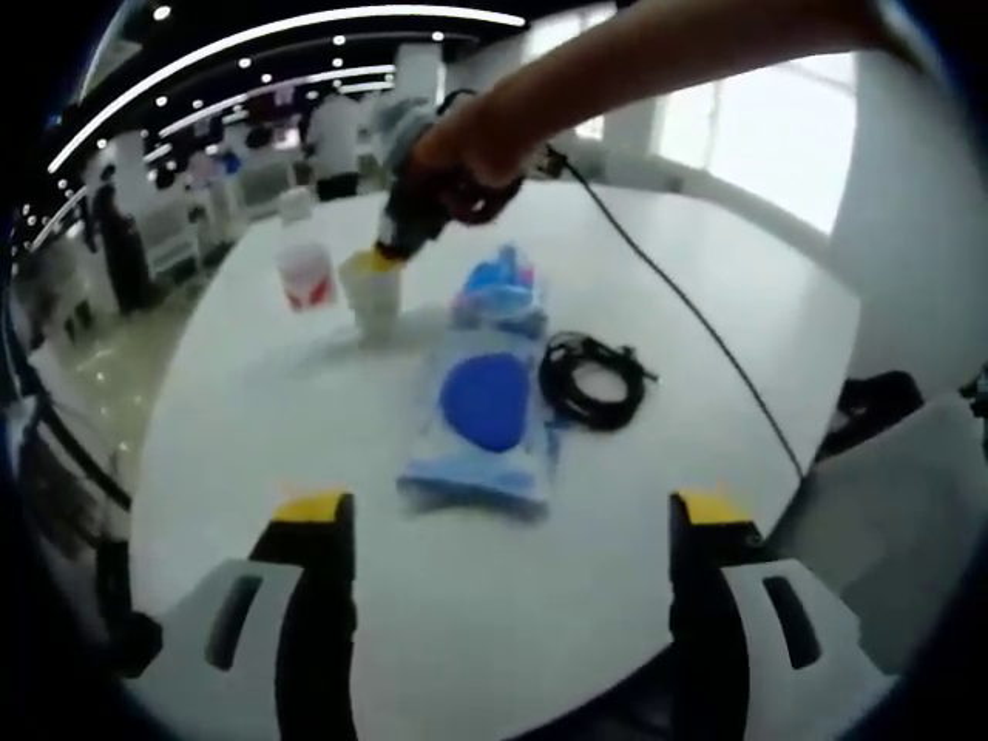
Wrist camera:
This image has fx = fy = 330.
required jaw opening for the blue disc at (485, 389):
74 mm
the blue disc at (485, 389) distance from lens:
286 mm
